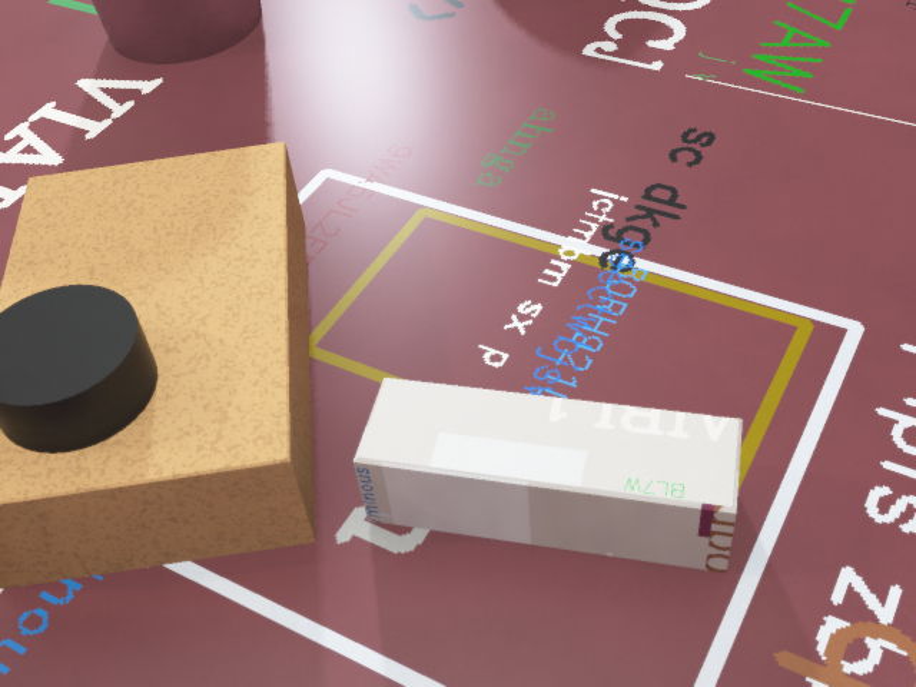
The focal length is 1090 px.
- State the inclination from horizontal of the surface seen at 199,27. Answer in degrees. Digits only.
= 85
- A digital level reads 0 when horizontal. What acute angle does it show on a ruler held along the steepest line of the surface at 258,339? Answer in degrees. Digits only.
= 0
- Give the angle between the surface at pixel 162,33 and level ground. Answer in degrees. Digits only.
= 85
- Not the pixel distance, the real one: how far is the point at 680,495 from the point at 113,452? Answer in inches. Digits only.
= 4.3
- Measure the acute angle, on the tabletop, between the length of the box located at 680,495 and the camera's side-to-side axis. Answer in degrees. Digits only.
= 13
